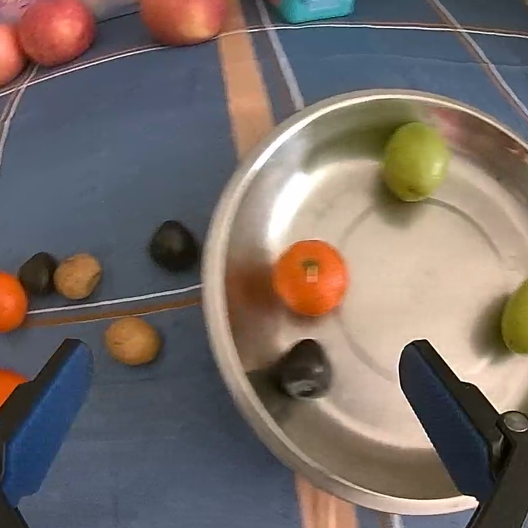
Query: If the image were mirrored left to right before planning, on which side, right or left, would the steel bowl at column 433, row 268 appear?
Result: left
Query: If this photo were mirrored left to right, would the dark fruit at column 172, row 248 end up on the left half?
Result: no
